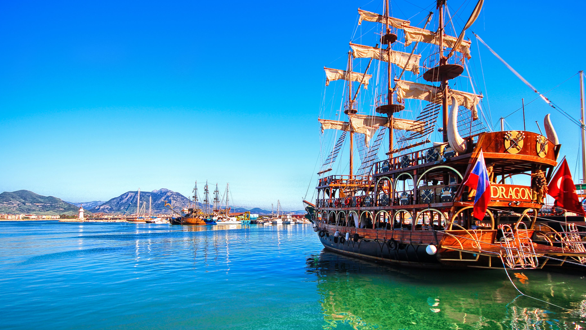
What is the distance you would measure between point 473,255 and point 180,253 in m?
28.3

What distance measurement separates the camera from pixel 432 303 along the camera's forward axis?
14.6 m

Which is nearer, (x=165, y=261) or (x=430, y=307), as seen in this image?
(x=430, y=307)

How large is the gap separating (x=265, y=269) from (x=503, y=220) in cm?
1881

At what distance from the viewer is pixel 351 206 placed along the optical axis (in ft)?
101

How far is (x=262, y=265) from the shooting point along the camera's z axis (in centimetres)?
2662

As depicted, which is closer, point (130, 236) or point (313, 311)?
point (313, 311)

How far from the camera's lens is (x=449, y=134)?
18691 mm

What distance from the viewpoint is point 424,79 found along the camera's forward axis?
94.7ft

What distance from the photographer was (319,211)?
130 feet

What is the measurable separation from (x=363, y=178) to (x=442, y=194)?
18.7m

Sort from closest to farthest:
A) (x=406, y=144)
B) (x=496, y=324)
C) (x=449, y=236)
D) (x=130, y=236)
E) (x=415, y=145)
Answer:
1. (x=496, y=324)
2. (x=449, y=236)
3. (x=415, y=145)
4. (x=406, y=144)
5. (x=130, y=236)

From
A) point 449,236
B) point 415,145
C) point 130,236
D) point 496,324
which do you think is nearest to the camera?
point 496,324

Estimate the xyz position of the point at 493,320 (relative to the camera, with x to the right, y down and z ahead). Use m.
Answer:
(7.62, 5.91, 12.51)

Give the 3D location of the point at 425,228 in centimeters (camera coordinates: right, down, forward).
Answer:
(882, 420, 2178)

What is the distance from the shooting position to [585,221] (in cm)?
2593

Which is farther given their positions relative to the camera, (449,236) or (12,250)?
(12,250)

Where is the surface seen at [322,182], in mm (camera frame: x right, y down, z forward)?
(3359, 2060, 37375)

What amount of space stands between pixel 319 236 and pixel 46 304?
2808 centimetres

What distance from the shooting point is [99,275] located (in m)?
22.6

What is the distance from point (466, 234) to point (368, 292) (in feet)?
20.7

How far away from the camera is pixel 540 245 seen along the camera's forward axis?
1952cm

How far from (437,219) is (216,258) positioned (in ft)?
68.2
